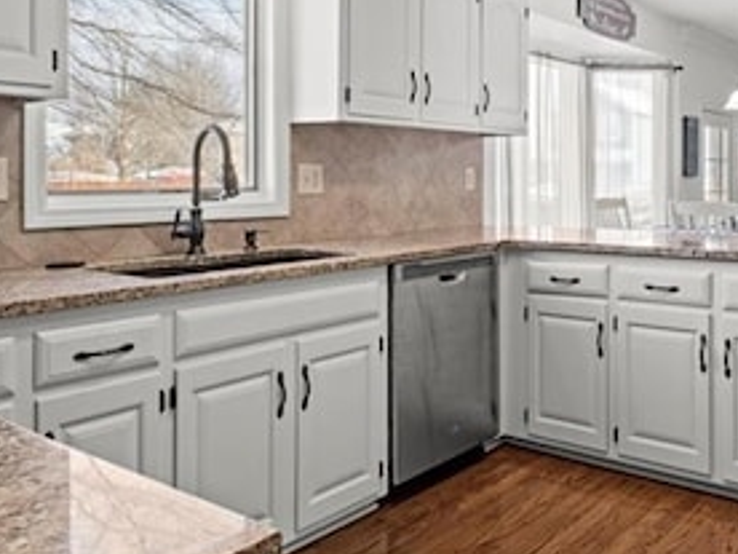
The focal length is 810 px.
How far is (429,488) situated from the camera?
2.99 meters

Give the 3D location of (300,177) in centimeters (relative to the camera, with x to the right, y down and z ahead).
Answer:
(-25, -40, 326)

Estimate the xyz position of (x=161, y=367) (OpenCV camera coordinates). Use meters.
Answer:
(-0.49, 0.21, 2.23)

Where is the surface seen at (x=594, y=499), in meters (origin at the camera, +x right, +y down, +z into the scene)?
(0.78, 0.76, 2.79)

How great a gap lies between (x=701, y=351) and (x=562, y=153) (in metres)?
2.89

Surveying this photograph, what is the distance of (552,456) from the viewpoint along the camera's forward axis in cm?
319

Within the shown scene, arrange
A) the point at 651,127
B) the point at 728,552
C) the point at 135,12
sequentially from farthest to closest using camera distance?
the point at 651,127, the point at 135,12, the point at 728,552

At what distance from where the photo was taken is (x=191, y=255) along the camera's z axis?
2776 millimetres

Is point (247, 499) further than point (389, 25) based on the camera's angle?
No

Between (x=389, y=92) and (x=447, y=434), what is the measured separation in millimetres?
1313

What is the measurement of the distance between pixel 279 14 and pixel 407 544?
76.9 inches

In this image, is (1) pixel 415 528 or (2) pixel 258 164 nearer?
(1) pixel 415 528

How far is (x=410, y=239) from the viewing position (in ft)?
10.9

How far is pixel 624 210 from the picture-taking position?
4.72 m

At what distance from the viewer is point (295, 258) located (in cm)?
287

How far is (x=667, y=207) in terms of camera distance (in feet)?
19.0

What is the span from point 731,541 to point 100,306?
6.20 feet

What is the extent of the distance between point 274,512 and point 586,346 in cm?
124

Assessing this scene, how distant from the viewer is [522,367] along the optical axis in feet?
10.6

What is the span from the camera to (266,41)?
3.16 meters

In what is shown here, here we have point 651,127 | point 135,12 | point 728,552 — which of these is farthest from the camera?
point 651,127

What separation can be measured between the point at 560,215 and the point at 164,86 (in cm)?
317

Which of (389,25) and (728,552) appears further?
(389,25)
